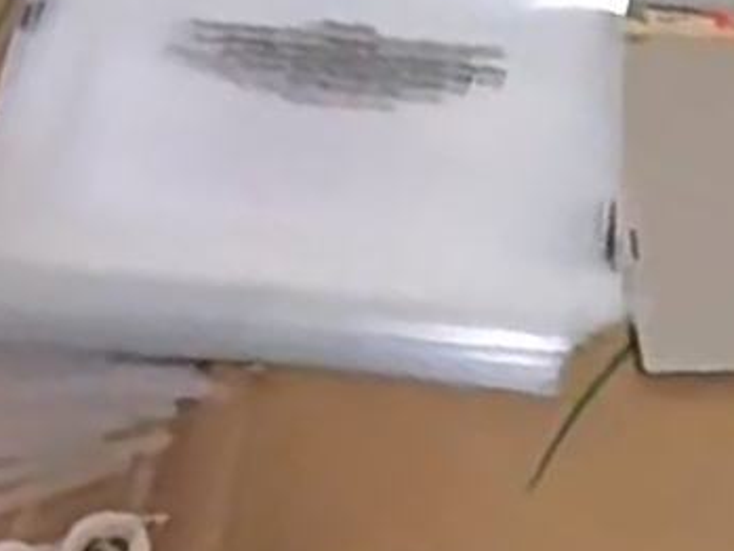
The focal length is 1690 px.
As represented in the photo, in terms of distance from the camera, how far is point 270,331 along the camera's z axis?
0.543 m

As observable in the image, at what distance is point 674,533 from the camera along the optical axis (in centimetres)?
50.8

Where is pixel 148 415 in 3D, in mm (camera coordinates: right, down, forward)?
(-67, 43, 533)

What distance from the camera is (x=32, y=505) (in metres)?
0.511

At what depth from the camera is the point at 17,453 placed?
0.523 m

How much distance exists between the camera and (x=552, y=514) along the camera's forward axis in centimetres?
51.1

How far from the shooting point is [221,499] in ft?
1.672

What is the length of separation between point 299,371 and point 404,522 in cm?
6.6

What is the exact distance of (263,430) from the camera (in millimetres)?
529

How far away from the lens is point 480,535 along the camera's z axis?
1.655ft

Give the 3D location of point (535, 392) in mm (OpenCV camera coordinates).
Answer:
(53, 37, 533)

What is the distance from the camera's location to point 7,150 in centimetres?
59.3

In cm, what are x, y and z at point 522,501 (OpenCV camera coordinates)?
(4.8, 6.8, 51.4)
